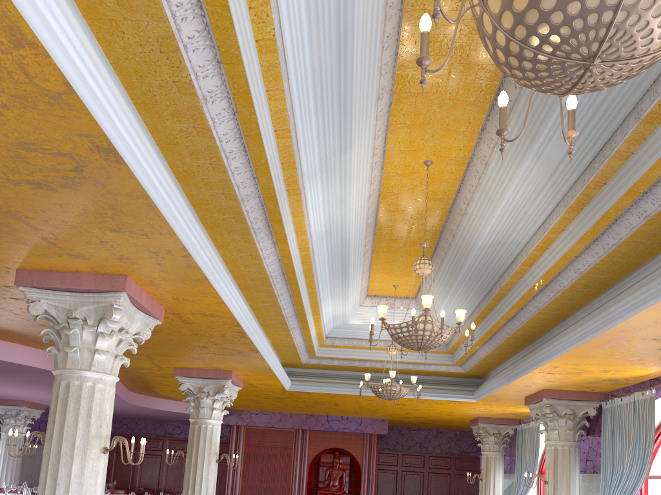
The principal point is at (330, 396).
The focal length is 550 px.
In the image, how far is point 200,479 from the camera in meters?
9.80

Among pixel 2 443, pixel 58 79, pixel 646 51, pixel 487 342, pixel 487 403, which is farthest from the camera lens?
pixel 2 443

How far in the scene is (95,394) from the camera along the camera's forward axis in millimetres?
5266

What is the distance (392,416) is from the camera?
51.2ft

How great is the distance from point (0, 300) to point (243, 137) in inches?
154

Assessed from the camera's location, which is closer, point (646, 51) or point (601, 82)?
point (646, 51)

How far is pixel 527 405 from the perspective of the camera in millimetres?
10506

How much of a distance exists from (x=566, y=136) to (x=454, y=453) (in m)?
16.8

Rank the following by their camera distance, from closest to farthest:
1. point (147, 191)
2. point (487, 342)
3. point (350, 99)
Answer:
point (147, 191) → point (350, 99) → point (487, 342)

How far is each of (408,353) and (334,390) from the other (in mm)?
1746

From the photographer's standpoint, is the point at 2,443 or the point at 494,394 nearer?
the point at 494,394

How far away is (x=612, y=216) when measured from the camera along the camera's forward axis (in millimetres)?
4733

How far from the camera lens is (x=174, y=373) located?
9.80 metres

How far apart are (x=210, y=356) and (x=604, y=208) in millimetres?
5831

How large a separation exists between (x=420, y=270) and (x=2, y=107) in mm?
3940

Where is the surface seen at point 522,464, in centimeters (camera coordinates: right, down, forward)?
(469, 167, 1349)

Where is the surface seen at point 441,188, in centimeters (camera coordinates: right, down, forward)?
(130, -243, 646)

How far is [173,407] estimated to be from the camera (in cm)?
1515

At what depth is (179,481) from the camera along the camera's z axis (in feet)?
60.8

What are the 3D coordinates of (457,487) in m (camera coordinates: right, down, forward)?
(4.19, 3.03, 18.27)

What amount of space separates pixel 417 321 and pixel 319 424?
36.8 feet

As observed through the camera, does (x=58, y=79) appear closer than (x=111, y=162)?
Yes

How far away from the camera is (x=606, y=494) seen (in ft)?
29.6
